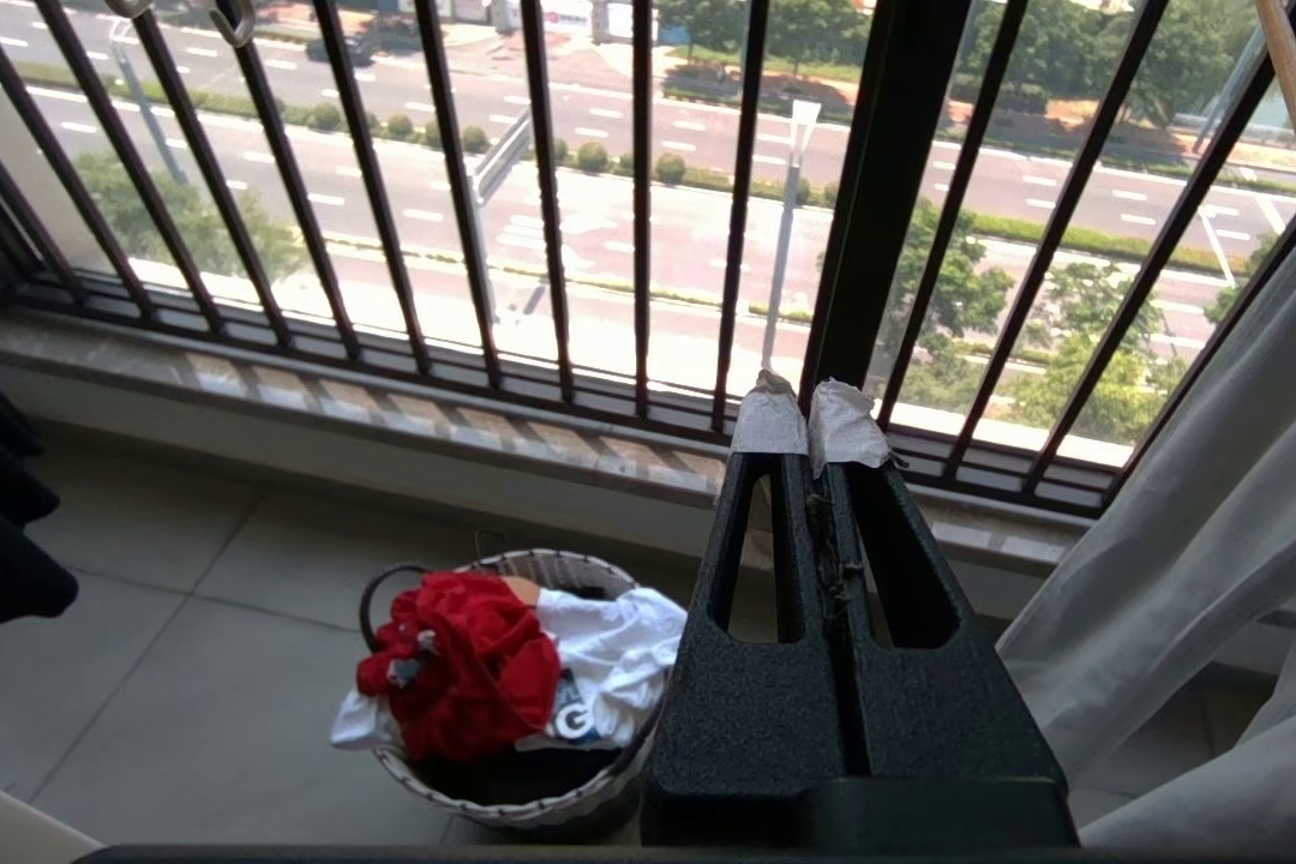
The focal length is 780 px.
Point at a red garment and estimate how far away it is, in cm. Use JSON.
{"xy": [475, 700], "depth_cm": 85.6}
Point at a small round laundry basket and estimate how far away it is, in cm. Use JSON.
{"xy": [593, 808], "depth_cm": 89.7}
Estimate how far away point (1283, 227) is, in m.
0.888
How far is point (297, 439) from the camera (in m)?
1.377
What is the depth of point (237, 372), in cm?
133.6
